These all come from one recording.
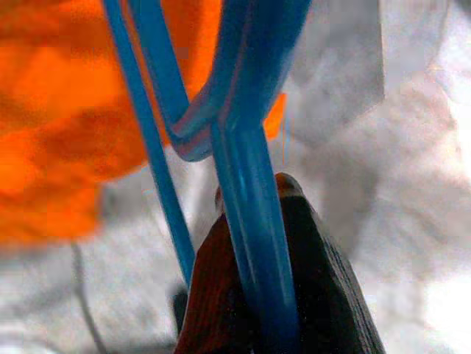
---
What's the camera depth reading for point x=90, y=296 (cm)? Approximately 81.2 cm
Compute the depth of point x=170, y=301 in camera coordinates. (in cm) Approximately 73.8 cm
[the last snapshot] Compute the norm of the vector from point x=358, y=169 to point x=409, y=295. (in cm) Approximately 27.6 cm
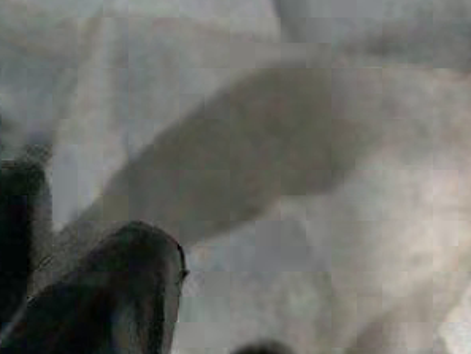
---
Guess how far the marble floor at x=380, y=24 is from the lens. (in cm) Approximately 63.0 cm
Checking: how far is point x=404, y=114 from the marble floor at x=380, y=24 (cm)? Approximately 9.2 cm
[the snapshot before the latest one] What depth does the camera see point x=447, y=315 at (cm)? Approximately 59.0 cm
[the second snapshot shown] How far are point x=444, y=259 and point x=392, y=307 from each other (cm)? Approximately 7.0 cm
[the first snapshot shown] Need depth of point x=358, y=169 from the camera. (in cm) Approximately 66.0 cm
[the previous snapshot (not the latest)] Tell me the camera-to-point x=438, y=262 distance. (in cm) Approximately 60.2 cm
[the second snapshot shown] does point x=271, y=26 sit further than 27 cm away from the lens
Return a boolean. True
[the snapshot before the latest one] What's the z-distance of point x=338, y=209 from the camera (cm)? Approximately 66.2 cm
